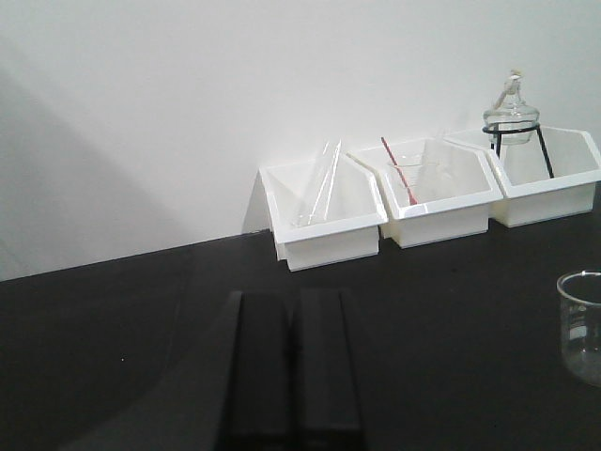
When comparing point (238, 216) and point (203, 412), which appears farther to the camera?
point (238, 216)

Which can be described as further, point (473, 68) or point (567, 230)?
point (473, 68)

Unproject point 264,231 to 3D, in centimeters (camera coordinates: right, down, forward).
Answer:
(-4.6, 5.0, 84.5)

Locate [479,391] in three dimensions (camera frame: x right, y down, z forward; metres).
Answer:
(0.155, 0.153, 0.382)

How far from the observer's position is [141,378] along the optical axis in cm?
47.7

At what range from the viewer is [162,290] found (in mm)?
667

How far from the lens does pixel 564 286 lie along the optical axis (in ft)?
1.254

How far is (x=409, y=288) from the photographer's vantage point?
0.557 meters

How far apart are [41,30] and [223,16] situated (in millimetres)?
281

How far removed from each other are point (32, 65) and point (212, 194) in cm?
34.7

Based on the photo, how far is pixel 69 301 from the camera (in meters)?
0.689

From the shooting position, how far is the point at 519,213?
26.41 inches

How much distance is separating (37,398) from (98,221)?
388mm

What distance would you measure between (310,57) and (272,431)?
769mm

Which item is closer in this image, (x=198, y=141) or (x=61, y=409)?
(x=61, y=409)

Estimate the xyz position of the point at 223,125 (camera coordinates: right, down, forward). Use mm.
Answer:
(-113, -136, 798)

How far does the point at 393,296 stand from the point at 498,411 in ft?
0.649

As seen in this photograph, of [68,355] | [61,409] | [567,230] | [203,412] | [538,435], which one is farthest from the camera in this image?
[567,230]

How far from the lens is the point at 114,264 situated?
806mm

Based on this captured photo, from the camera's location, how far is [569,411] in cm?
34.6

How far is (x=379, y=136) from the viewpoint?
83.9 cm

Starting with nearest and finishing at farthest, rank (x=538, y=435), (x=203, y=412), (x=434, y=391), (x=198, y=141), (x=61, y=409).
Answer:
(x=203, y=412), (x=538, y=435), (x=434, y=391), (x=61, y=409), (x=198, y=141)

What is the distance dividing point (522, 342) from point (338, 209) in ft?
1.298
